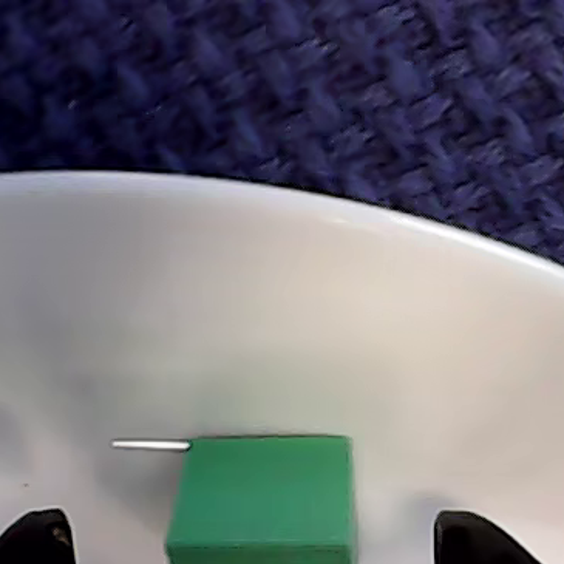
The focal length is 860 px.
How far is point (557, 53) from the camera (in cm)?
8.9
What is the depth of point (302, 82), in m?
0.093
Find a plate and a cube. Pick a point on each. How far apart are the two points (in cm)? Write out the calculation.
Plate: pixel (459, 408), depth ≈ 10.4 cm
Cube: pixel (260, 540), depth ≈ 9.1 cm
Gap across the image ≈ 2.7 cm
Depth gap = 10.4 - 9.1 = 1.3 cm
Straight-line distance = √(gap across the image² + depth gap²) = √(2.7² + 1.3²) = 3.0 cm
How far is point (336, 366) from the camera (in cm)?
10.3
